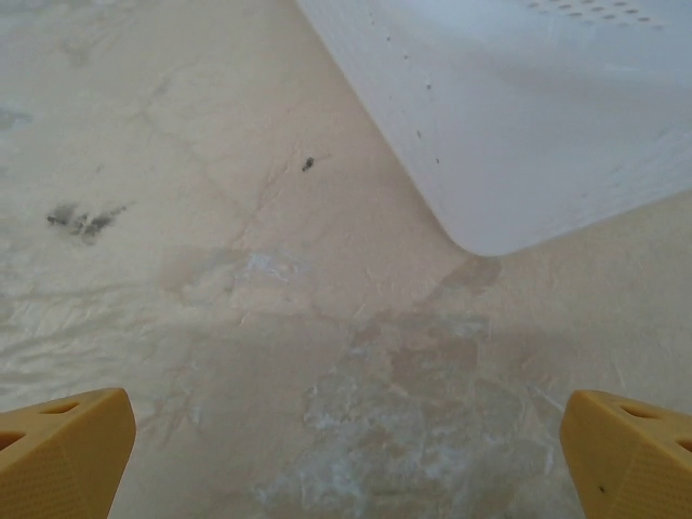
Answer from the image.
Q: What's the distance from my viewpoint to the spot at <441, 378>?
a. 9.9 inches
b. 5.4 inches
c. 33.2 inches
d. 18.1 inches
A: b.
Q: Tell me which of the spot at <375, 437> and the spot at <364, 325> sits nearer to the lens.
a. the spot at <364, 325>
b. the spot at <375, 437>
A: b.
Q: What's the distance from my viewpoint to the spot at <240, 292>?
a. 6.2 inches
b. 3.6 inches
c. 2.1 inches
d. 10.4 inches
A: a.
Q: Does the spot at <489, 393> or the spot at <82, 244> sit farther from the camera?
a. the spot at <82, 244>
b. the spot at <489, 393>
A: a.
Q: How far is the spot at <62, 193> from where the picture was taken?
a. 7.3 inches
b. 11.7 inches
A: a.
Q: How long would a straight line from the spot at <489, 393> to the spot at <62, 193> be?
a. 3.6 inches
b. 7.6 inches
c. 1.7 inches
A: b.
